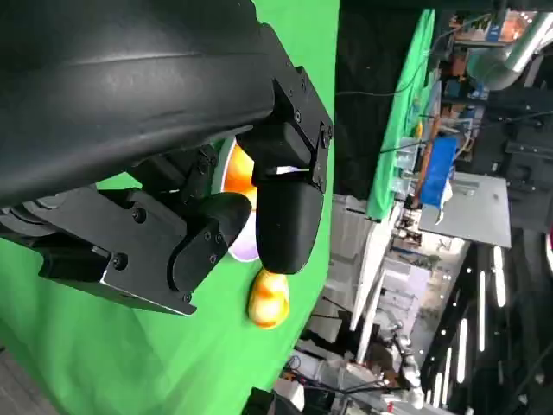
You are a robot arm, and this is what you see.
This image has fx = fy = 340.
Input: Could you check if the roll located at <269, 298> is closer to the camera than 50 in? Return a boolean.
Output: true
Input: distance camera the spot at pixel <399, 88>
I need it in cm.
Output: around 95.6 cm
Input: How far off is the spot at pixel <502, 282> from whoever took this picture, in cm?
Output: around 425.1 cm
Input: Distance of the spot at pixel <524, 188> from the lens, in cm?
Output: around 210.9 cm
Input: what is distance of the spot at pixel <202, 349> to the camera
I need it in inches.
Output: around 16.4 in
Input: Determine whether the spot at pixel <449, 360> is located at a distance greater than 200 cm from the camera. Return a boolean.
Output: true
